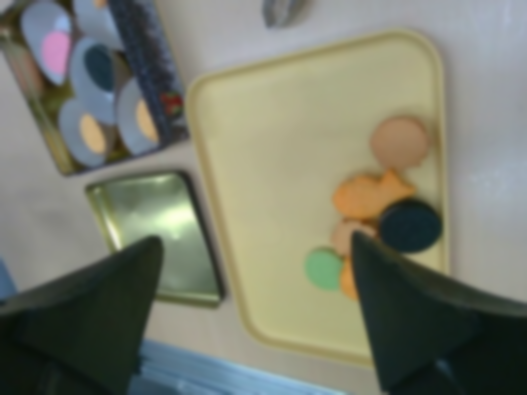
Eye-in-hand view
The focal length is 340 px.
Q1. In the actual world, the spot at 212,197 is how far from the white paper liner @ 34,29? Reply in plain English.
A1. About 10.3 in apart.

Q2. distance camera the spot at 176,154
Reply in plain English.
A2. The depth is 14.4 in.

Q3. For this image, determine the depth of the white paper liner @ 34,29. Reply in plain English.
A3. The camera is 14.0 in from the white paper liner @ 34,29.

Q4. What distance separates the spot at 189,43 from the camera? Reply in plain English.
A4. Around 12.3 in.

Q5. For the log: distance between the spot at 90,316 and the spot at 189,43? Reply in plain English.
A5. Looks like 11.2 in.

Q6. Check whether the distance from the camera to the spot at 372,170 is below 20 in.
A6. yes

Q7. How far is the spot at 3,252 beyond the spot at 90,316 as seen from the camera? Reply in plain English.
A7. It's 22.5 in farther away.

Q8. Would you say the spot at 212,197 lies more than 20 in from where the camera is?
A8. no

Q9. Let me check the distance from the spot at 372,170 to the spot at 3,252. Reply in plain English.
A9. 28.6 in or so.

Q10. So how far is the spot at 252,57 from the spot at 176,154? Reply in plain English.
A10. The distance is about 5.4 in.

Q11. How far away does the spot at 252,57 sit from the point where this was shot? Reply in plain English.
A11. About 11.4 in.

